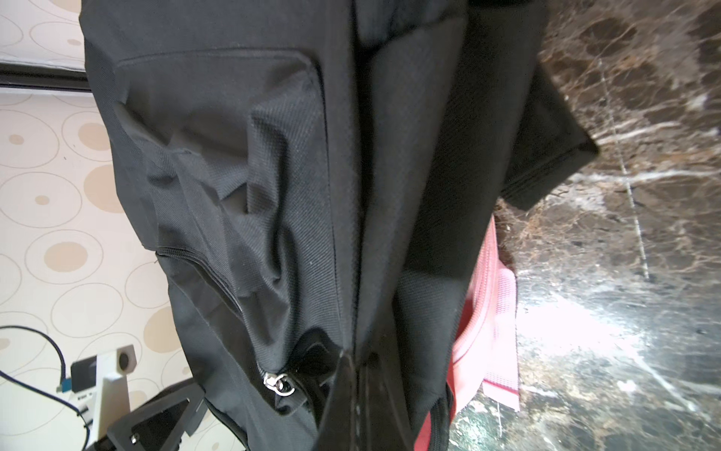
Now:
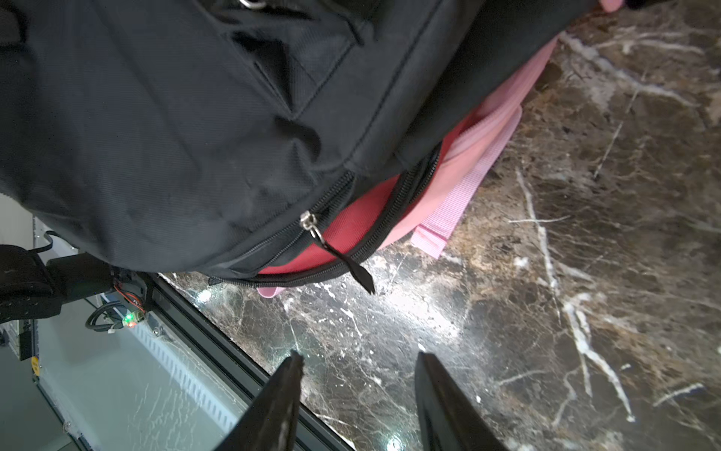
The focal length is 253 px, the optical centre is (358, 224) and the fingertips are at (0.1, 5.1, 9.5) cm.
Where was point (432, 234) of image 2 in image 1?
[502, 389]
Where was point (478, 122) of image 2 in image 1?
[470, 318]
